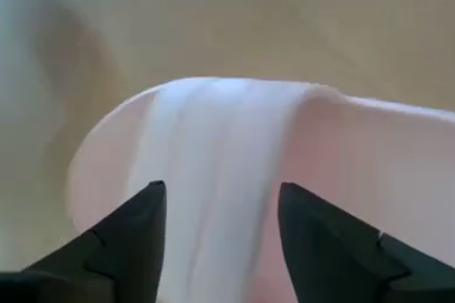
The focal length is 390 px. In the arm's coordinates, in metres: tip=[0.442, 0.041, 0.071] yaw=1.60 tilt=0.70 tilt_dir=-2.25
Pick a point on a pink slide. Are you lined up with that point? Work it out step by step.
Pink slide: pixel (449, 177)
Spot straight below the gripper: (306, 184)
Gap right in the picture: about 0.055 m
Gap up in the picture: about 0.004 m
Picture right, in the arm's axes = (cos(yaw), sin(yaw)) = (cos(1.60), sin(1.60)) = (-0.029, 1.000)
Picture up, in the arm's axes = (-sin(yaw), cos(yaw)) = (-1.000, -0.029)
Move = gap right * picture right + gap up * picture up = 0.055 * (-0.029, 1.000) + 0.004 * (-1.000, -0.029) = (-0.006, 0.055) m
Target = tip + move = (0.442, 0.041) + (-0.006, 0.055) = (0.436, 0.096) m
Length of the move = sqrt((-0.006)^2 + 0.055^2) = 0.055 m
Lined up (within 0.02 m)? 0.055 >= 0.02, so no
